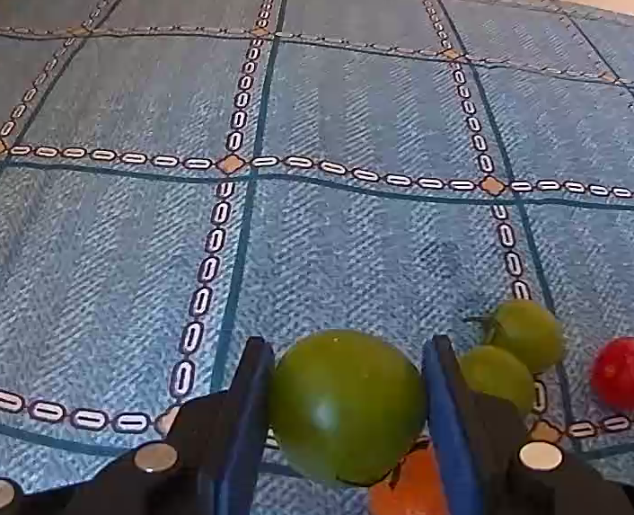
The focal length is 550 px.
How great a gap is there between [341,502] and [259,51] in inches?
10.34

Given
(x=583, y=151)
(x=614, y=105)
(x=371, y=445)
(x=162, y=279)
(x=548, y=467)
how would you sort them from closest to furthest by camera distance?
(x=548, y=467) → (x=371, y=445) → (x=162, y=279) → (x=583, y=151) → (x=614, y=105)

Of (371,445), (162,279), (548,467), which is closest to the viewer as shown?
(548,467)

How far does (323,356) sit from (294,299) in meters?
0.10

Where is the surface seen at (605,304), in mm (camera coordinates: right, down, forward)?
(126, 23, 219)

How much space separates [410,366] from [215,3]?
1.127 feet

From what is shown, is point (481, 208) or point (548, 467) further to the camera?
point (481, 208)

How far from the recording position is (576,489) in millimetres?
68

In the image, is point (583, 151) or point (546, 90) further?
point (546, 90)

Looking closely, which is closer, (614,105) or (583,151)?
(583,151)

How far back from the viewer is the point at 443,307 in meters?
0.21

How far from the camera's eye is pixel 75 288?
0.663 feet

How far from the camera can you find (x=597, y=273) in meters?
0.23

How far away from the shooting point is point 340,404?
0.353ft

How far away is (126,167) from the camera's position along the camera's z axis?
0.25 m

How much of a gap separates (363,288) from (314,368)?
0.349 feet

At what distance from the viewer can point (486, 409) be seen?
91 millimetres

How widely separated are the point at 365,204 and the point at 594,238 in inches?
4.53

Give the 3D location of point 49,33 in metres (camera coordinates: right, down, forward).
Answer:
(-0.187, -0.150, 0.327)

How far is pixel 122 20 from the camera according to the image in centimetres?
34.6

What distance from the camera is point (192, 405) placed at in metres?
0.10

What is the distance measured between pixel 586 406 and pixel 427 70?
0.23 meters

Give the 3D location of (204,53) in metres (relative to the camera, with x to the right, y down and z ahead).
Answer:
(-0.070, -0.123, 0.316)
